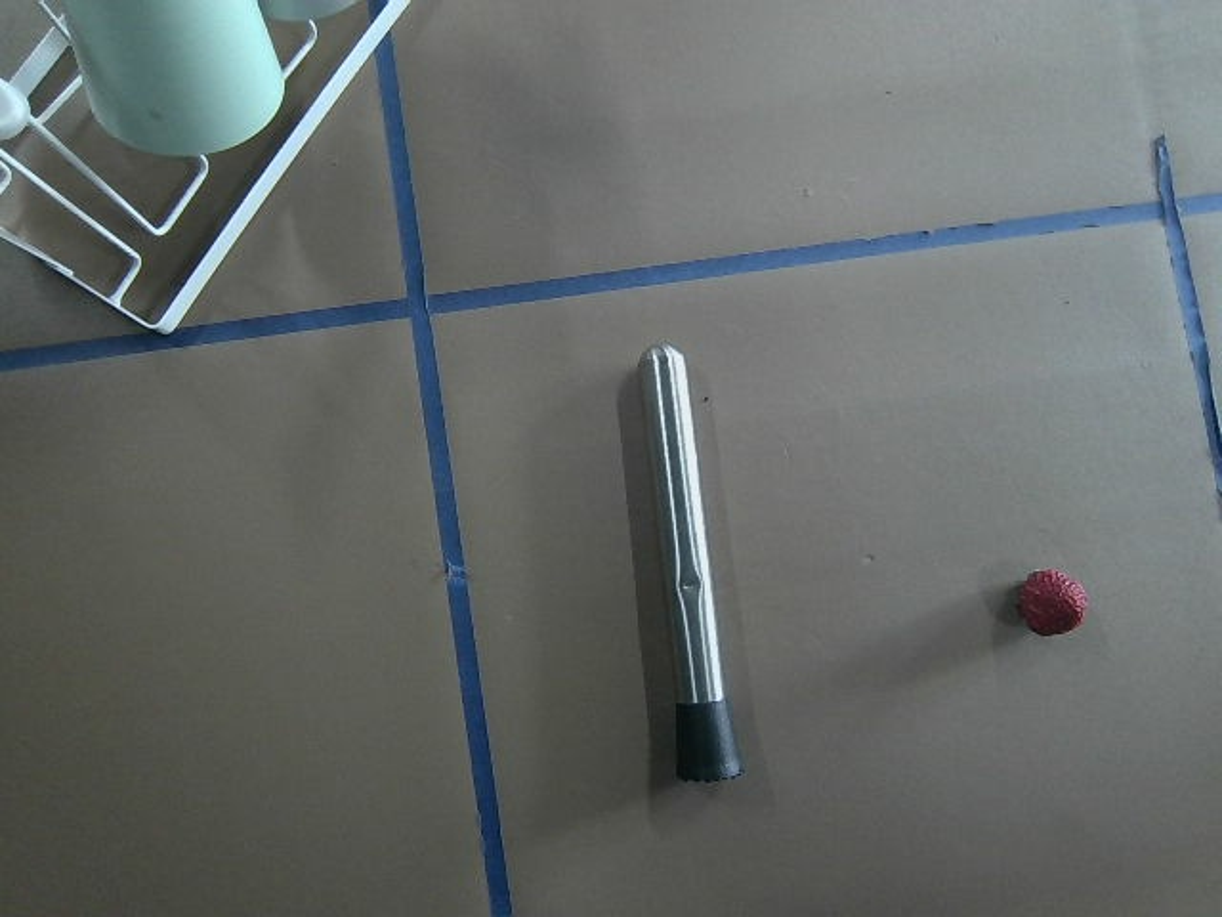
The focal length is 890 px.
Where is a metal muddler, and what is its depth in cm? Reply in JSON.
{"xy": [707, 744], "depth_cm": 41.3}
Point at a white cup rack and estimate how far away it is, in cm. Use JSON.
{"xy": [20, 119], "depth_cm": 28.2}
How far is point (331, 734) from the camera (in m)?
0.424
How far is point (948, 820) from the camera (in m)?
0.439
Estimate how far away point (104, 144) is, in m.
0.438
